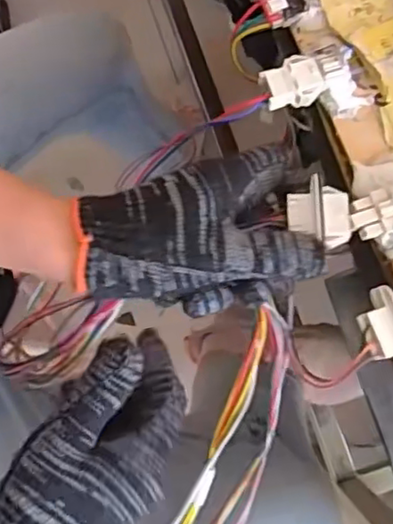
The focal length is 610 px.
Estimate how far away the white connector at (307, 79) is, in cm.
33.4
